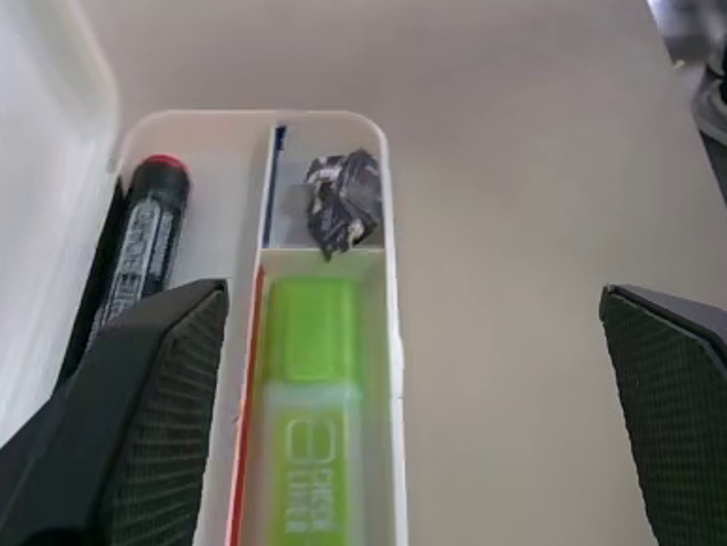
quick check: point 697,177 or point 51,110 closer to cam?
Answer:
point 51,110
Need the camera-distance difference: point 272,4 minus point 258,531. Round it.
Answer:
0.18 m
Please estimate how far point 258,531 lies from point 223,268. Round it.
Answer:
0.09 m
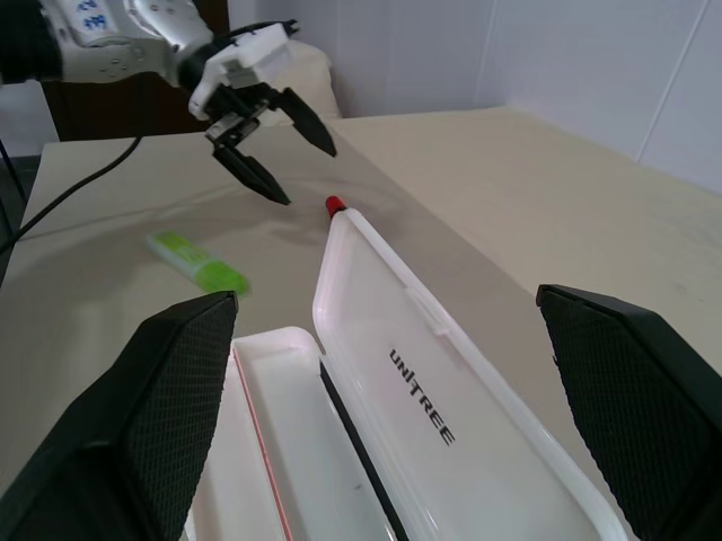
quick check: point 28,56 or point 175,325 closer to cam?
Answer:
point 175,325
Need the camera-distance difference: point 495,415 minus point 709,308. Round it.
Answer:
-0.26 m
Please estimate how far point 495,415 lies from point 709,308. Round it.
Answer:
0.38 m
